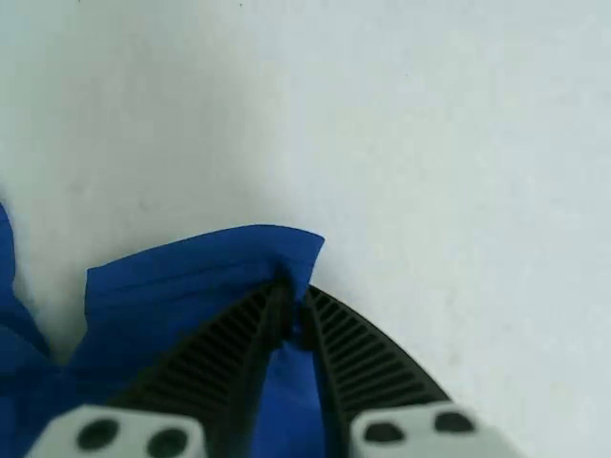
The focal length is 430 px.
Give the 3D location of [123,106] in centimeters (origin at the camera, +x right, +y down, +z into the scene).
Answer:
(-8.4, -5.3, 18.8)

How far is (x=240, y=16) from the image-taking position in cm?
18.4

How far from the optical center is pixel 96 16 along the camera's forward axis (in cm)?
18.3

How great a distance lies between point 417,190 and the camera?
0.193 meters

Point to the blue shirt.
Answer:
[182, 287]

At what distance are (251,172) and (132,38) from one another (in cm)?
7.5

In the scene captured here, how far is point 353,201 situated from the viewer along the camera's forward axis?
19.4cm

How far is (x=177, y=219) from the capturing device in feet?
0.635

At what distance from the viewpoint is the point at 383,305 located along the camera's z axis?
19.9 centimetres

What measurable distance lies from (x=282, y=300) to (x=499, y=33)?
0.491 ft

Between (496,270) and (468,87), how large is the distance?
0.272ft

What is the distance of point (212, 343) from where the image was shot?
10.1 centimetres

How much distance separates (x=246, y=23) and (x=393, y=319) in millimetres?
146

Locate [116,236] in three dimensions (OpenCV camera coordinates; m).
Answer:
(-0.090, 0.003, 0.194)

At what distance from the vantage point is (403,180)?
0.193 metres
